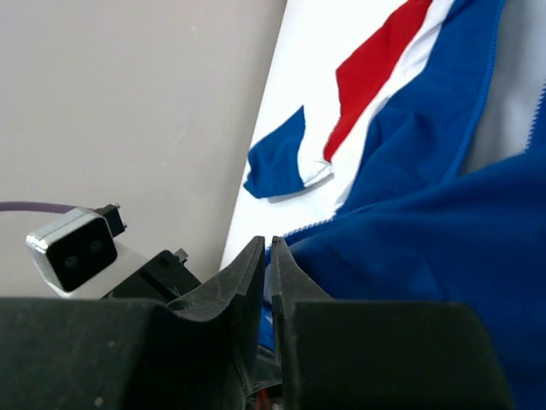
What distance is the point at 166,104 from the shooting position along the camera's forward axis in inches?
26.59

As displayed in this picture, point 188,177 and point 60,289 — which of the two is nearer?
point 60,289

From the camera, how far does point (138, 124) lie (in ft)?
2.139

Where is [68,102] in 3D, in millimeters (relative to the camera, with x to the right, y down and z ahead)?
(-381, -180, 595)

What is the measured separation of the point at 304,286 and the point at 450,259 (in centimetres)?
18.0

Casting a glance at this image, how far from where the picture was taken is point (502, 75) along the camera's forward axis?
262 millimetres

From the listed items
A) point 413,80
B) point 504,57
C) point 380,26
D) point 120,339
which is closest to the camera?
point 120,339

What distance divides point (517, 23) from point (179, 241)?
2.067 feet

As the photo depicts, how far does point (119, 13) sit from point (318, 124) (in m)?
0.459

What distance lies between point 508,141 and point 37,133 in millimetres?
679

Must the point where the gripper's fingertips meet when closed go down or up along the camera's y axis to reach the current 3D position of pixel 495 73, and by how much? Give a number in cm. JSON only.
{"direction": "up", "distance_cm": 12.3}

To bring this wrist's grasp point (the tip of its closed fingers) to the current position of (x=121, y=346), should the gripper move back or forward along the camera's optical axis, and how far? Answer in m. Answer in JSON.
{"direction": "back", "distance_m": 0.114}

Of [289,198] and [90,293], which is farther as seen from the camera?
[289,198]

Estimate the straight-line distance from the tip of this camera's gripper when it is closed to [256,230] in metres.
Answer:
0.440

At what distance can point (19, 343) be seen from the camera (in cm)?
3.1

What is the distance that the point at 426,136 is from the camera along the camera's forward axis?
0.291 meters

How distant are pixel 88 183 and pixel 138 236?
134mm

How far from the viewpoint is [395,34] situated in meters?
0.380

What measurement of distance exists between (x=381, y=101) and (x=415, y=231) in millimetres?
174

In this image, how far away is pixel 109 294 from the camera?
21.7 centimetres

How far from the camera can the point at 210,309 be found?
73mm

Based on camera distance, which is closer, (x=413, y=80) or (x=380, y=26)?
(x=413, y=80)

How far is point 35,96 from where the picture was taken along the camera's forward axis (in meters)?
0.569

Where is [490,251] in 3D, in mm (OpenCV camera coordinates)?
(139, 32, 220)

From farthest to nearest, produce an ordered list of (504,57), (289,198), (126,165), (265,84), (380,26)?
(265,84) → (126,165) → (289,198) → (380,26) → (504,57)

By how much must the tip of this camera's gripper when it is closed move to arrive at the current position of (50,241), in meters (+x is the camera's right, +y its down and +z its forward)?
(-0.133, 0.004, 0.051)

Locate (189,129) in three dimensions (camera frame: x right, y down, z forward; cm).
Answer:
(-19.0, -15.3, 69.9)
